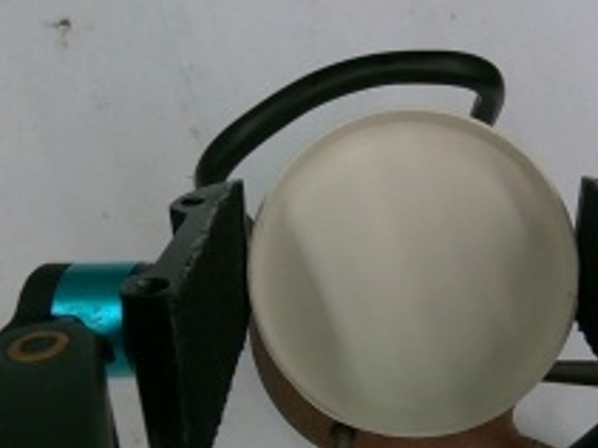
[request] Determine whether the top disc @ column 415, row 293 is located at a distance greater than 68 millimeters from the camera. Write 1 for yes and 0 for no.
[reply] 1
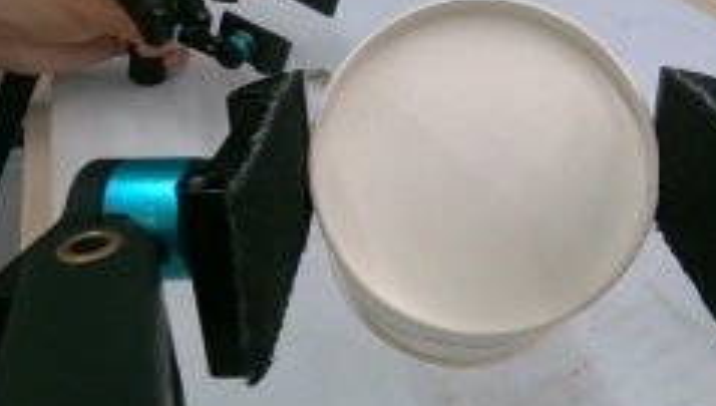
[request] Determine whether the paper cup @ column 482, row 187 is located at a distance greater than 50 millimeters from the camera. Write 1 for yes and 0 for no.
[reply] 1
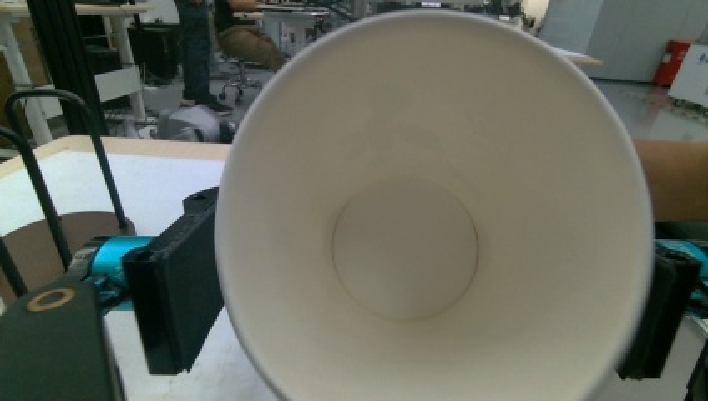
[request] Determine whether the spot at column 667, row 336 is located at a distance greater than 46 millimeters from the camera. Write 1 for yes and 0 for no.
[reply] 1
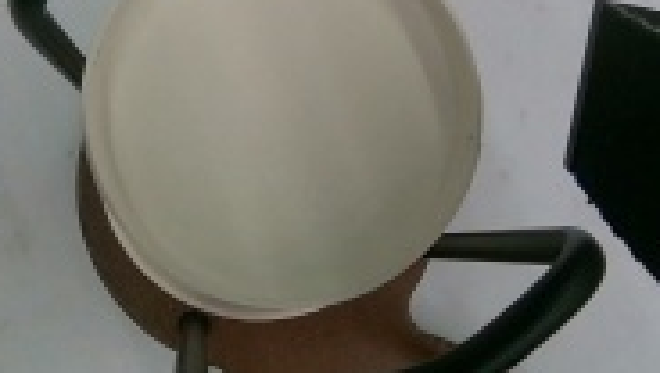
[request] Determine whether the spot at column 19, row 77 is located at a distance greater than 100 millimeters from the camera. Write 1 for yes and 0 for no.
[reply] 1
